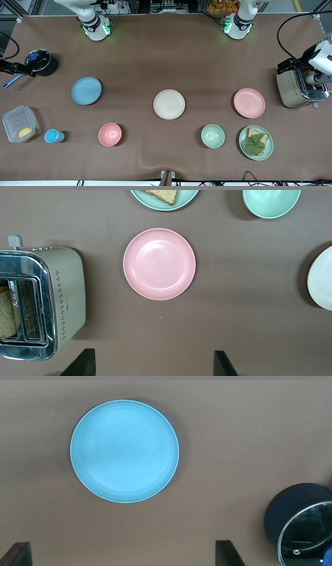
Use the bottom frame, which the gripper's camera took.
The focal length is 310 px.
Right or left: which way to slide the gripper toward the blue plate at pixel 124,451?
left
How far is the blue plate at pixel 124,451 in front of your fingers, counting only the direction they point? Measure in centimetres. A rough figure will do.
43 centimetres
